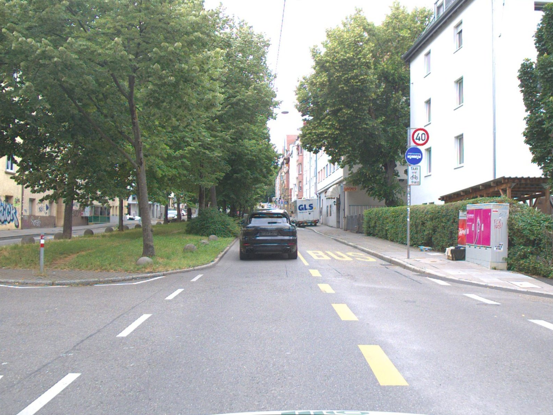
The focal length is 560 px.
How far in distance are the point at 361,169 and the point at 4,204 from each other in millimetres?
25304

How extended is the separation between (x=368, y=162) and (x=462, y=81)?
13.1 meters

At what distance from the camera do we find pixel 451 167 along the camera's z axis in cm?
2914

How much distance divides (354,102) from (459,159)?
33.6ft

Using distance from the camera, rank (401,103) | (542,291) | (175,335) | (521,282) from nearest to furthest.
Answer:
(175,335) → (542,291) → (521,282) → (401,103)

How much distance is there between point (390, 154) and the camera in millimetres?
38929

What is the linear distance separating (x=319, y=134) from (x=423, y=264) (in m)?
20.7

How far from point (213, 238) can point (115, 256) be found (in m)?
10.2

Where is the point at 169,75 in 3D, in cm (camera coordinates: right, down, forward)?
(-245, -288, 1291)

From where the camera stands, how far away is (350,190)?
46556 mm

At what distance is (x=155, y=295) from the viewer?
10.4m

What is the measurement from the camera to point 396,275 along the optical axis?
49.2 ft

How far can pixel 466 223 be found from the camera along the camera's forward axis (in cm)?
1830

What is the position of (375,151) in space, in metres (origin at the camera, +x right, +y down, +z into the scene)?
(7.39, -3.99, 41.22)

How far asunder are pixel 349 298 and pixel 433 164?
76.6 ft

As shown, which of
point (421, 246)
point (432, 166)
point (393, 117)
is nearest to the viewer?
point (421, 246)

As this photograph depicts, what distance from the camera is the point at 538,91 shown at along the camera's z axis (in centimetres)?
1666

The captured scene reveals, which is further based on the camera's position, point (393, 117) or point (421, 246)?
point (393, 117)

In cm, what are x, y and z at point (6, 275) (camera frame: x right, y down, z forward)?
(-660, 158, 1392)

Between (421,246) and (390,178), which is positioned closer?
(421,246)

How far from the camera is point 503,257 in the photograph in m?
15.6

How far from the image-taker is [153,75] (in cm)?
1316

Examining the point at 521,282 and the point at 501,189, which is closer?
the point at 521,282
